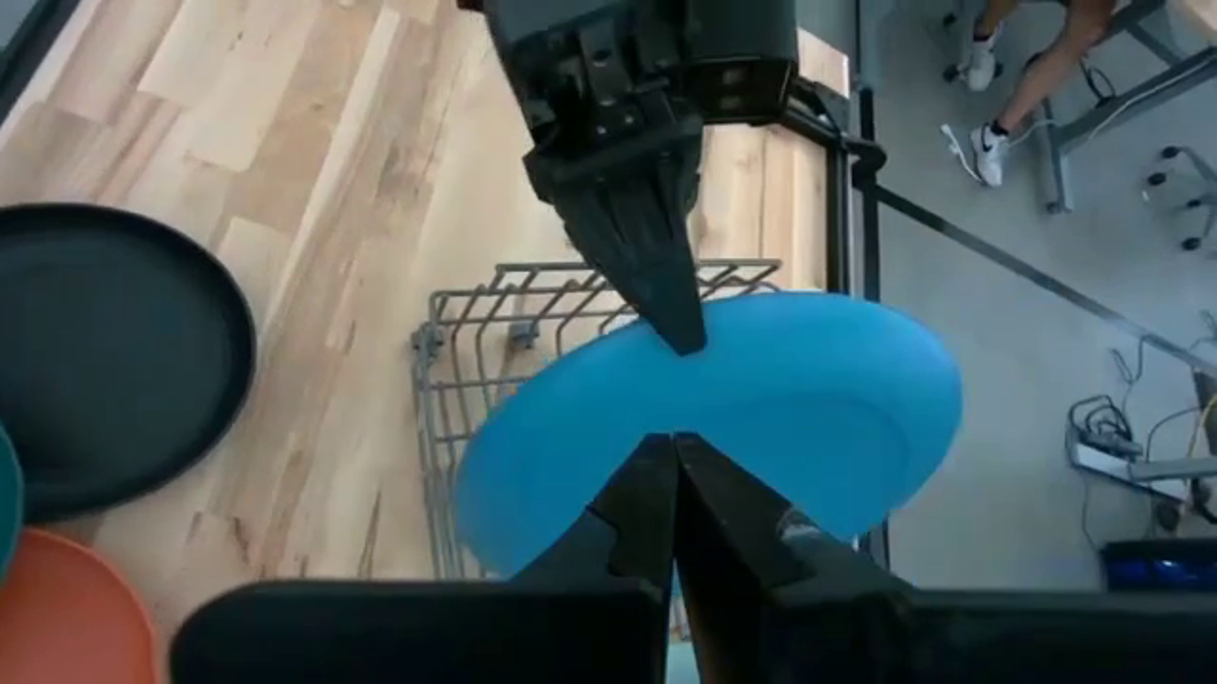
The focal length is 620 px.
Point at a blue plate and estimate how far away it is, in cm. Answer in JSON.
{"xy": [818, 390], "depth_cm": 24.6}
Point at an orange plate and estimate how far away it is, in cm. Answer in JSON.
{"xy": [73, 618], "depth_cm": 34.0}
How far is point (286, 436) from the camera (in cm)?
42.7
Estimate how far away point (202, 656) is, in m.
0.035
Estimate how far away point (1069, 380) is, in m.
2.325
